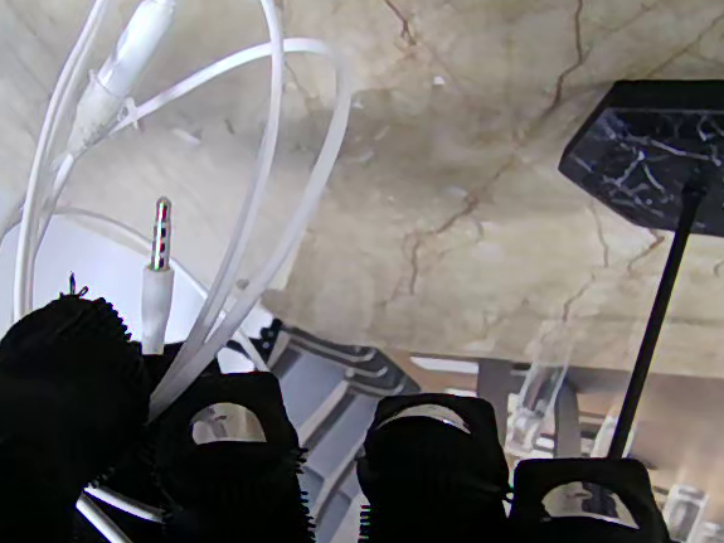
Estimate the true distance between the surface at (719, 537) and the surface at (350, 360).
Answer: approximately 556 millimeters
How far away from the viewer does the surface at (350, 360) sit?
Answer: approximately 982 millimeters
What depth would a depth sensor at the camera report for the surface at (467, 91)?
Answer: approximately 287 millimeters
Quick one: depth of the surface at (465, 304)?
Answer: approximately 570 millimeters
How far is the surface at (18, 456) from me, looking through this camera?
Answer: approximately 62 millimeters
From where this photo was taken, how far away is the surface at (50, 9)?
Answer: approximately 336 millimeters
